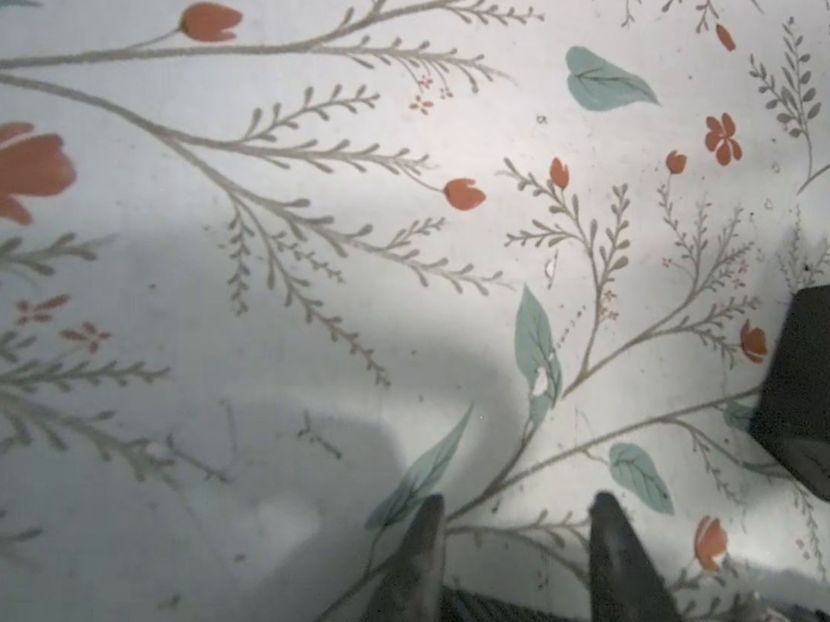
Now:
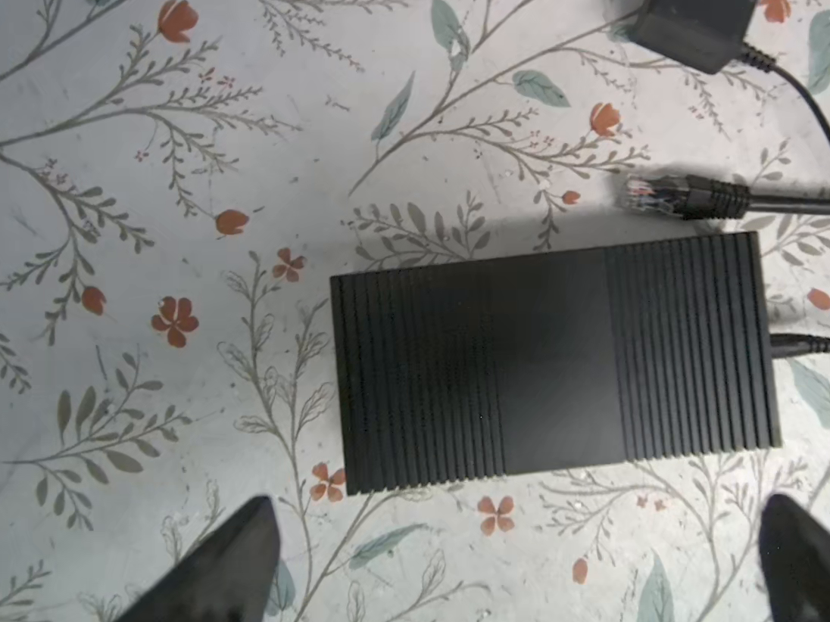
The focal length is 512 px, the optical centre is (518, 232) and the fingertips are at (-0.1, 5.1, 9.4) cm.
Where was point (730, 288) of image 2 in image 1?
out of view
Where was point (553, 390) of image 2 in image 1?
out of view
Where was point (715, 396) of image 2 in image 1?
out of view
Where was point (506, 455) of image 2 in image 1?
out of view
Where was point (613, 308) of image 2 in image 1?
out of view
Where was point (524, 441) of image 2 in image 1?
out of view
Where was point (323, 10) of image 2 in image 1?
[347, 255]
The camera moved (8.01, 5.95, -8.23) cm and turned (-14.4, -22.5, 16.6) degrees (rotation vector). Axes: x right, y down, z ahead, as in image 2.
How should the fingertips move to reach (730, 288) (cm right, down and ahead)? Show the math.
Same point in image 1: out of view, so can't triangulate
Depth by eye ≈ 16.5 cm
Right of the camera = (x - centre x) * depth / focal length = (730 - 518) * 16.5 / 512 = 6.8 cm
Down from the camera = (y - centre y) * depth / focal length = (288 - 232) * 16.5 / 512 = 1.8 cm
Offset = (right, down, depth) - fingertips = (6.8, 1.8, 16.5) - (-0.1, 5.1, 9.4) = (6.9, -3.3, 7.1) cm
Is that point where the fingertips would close? no
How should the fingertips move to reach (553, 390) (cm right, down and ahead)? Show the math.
Same point in image 1: out of view, so can't triangulate
Depth by eye ≈ 16.7 cm
Right of the camera ≈ 1.2 cm
Down from the camera ≈ 4.8 cm
Offset = (right, down, depth) - fingertips = (1.2, 4.8, 16.7) - (-0.1, 5.1, 9.4) = (1.3, -0.3, 7.3) cm
Is that point where the fingertips would close? no
